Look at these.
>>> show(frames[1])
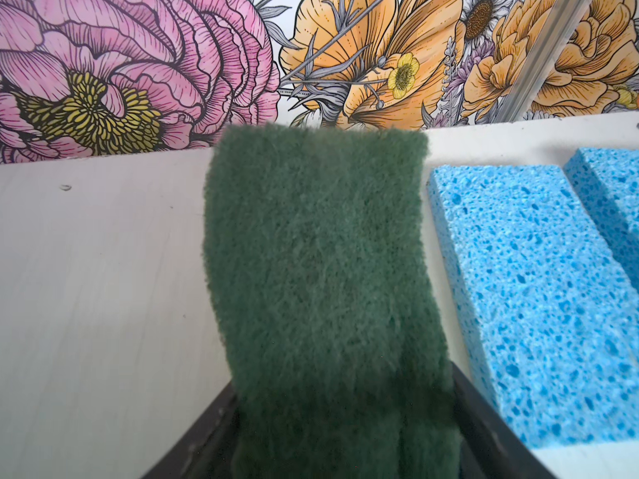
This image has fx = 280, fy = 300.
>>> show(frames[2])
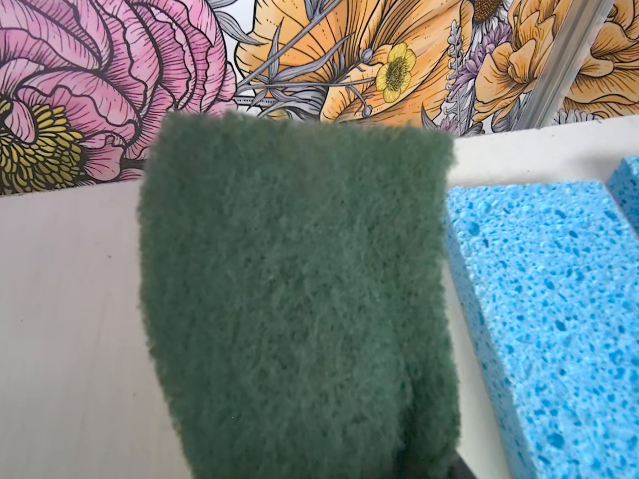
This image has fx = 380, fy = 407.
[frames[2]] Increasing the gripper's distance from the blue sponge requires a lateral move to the left.
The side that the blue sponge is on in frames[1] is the right.
